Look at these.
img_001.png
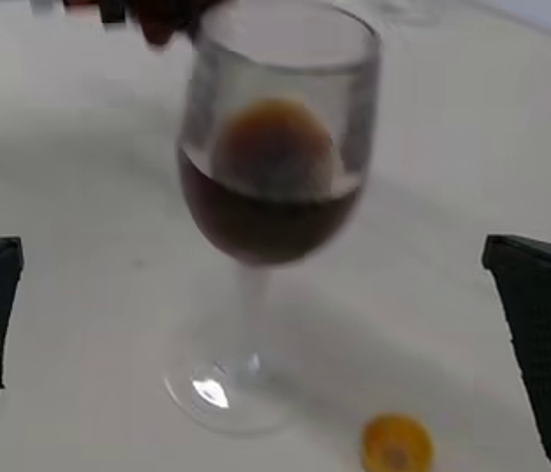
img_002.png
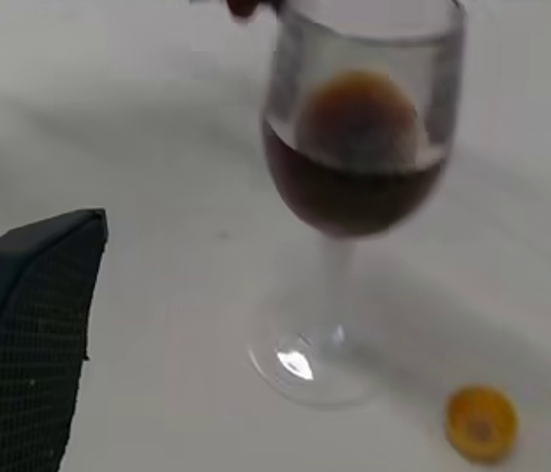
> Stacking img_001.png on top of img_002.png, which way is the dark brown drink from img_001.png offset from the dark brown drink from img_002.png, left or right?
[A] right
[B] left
[B]
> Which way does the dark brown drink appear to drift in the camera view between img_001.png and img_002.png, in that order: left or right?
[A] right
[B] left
[A]
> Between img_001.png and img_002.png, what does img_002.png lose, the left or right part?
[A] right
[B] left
[A]
